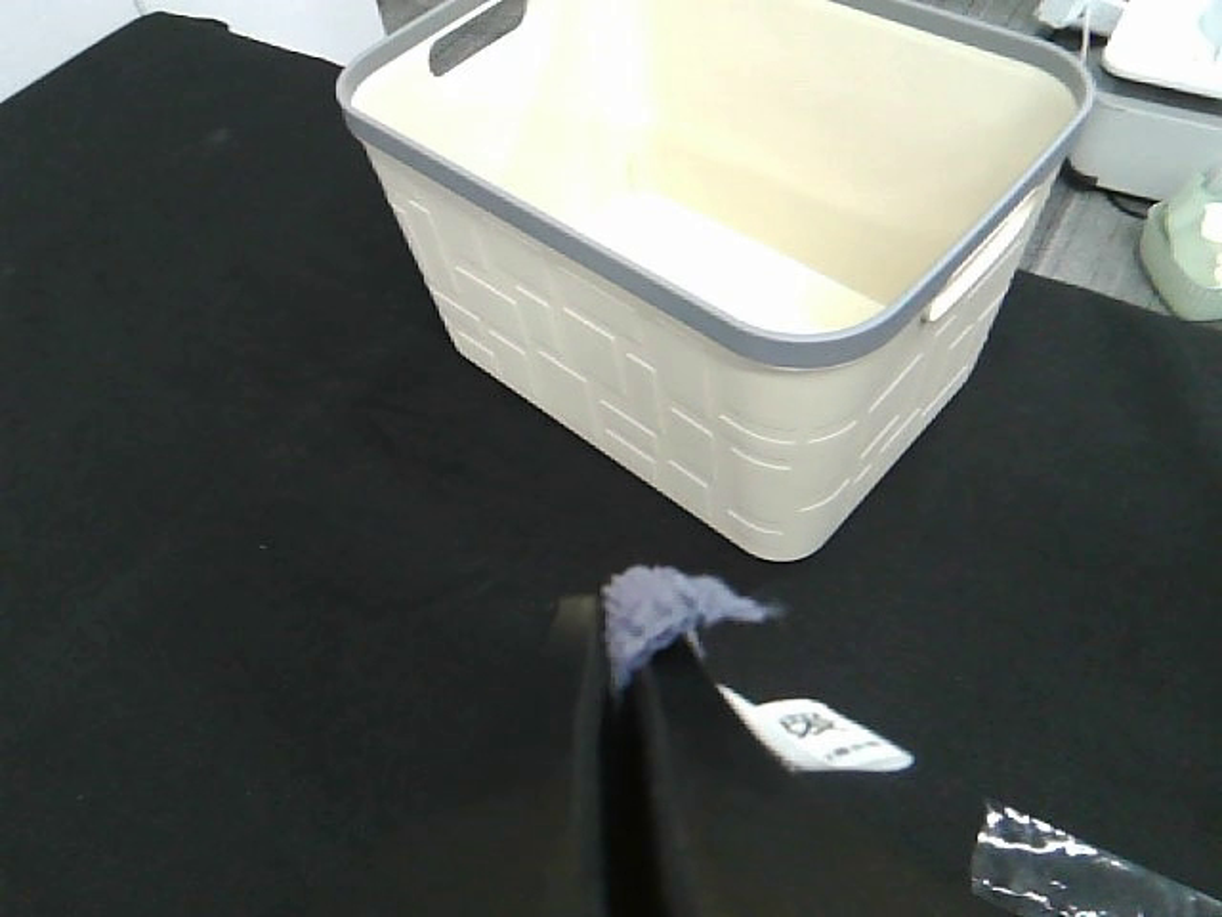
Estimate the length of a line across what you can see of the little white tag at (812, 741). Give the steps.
True size ≈ 3.5 cm
Endpoints: (807, 771), (819, 701)
Size in the image = √((819 - 807)² + (771 - 701)²) = 71 px
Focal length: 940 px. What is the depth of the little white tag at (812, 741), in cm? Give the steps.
Depth = focal length × true size / size in the image = 940 × 3.5 / 71 = 46.3 cm
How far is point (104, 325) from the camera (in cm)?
72.9
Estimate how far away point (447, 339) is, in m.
0.68
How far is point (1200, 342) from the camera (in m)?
0.61
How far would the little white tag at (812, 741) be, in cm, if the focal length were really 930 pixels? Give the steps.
Depth = focal length × true size / size in the image = 930 × 3.5 / 71 = 45.8 cm
